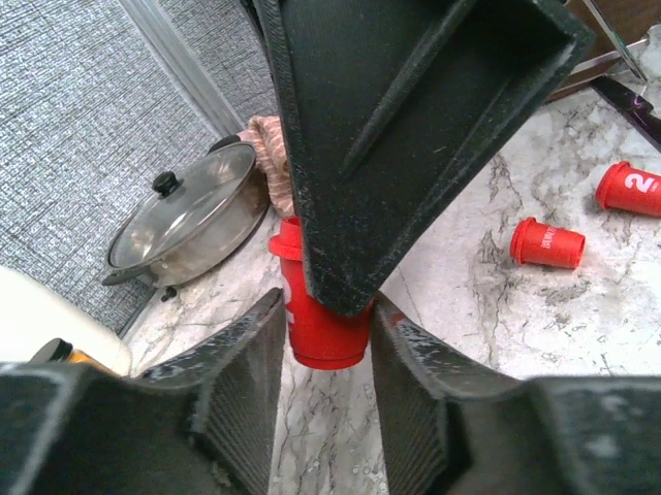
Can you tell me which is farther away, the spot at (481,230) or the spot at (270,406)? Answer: The spot at (481,230)
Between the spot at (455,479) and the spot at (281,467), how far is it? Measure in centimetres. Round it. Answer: ~28 centimeters
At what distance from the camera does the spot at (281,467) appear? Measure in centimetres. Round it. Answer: ~29 centimeters
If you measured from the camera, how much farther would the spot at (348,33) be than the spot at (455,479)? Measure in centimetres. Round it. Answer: ~3 centimeters
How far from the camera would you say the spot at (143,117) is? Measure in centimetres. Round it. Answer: ~72 centimeters
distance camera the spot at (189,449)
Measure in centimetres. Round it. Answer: ~6 centimeters
